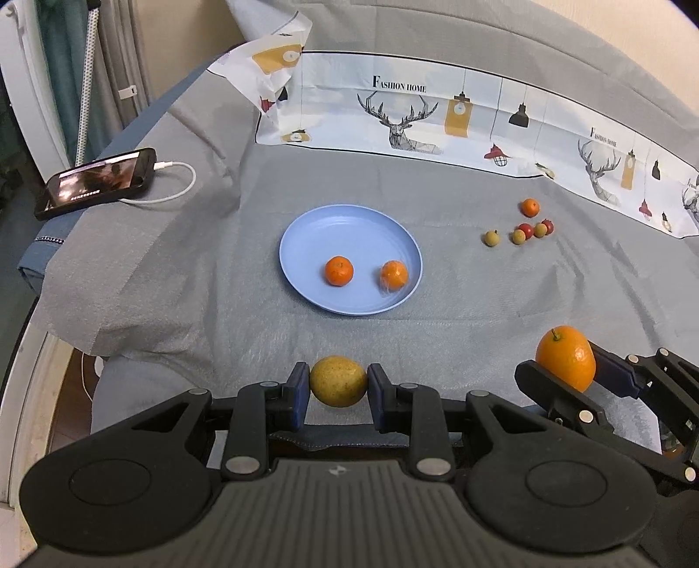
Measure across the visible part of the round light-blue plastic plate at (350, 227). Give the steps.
True size ≈ 19.6 cm
Edges: (279, 260), (422, 260)
Size in the image = 422 − 279 = 143 px
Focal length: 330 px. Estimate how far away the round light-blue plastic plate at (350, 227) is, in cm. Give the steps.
Depth = focal length × true size / size in the image = 330 × 19.6 / 143 = 45.2 cm
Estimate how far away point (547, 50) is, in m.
0.502
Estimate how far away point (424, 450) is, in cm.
6.5
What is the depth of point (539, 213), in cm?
57.5
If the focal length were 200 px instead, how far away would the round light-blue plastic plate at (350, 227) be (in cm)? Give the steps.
Depth = focal length × true size / size in the image = 200 × 19.6 / 143 = 27.4 cm
